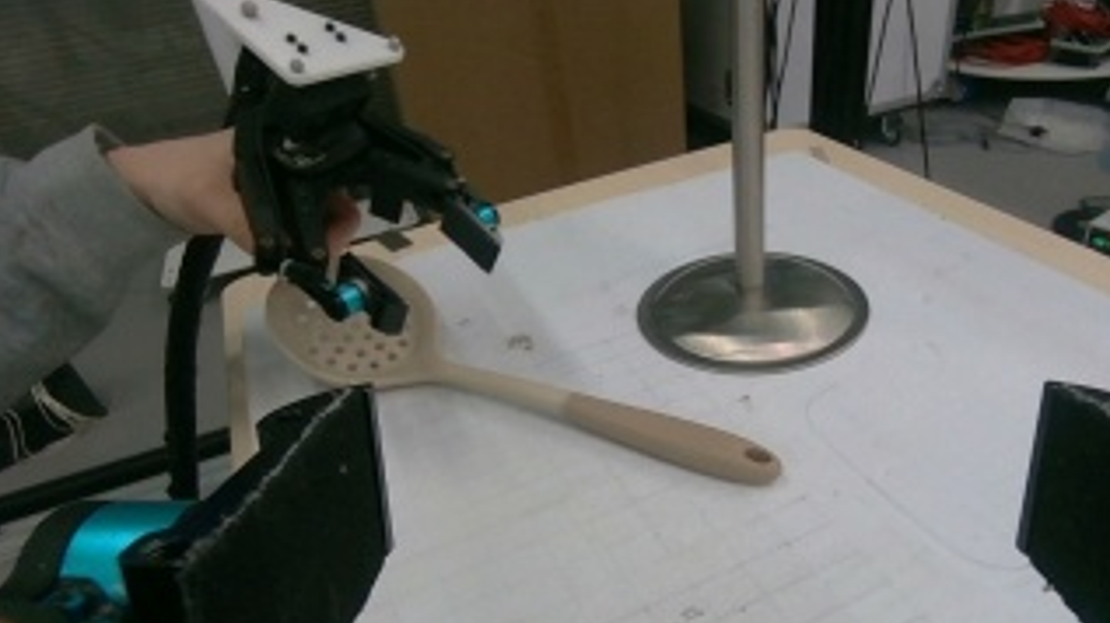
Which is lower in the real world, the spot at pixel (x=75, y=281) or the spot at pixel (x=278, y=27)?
The spot at pixel (x=75, y=281)
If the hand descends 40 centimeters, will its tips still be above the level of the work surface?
No
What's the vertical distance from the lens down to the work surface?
25.9 centimeters
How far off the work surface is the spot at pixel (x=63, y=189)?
14.7 centimeters
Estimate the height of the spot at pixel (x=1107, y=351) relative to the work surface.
0.0 centimeters
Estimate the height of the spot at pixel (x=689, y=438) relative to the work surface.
1.5 centimeters
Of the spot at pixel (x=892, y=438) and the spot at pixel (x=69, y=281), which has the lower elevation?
The spot at pixel (x=892, y=438)
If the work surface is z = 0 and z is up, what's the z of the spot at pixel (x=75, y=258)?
11.7 centimeters
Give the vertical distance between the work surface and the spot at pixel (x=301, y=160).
15.1 centimeters
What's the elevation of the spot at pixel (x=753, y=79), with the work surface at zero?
14.5 centimeters
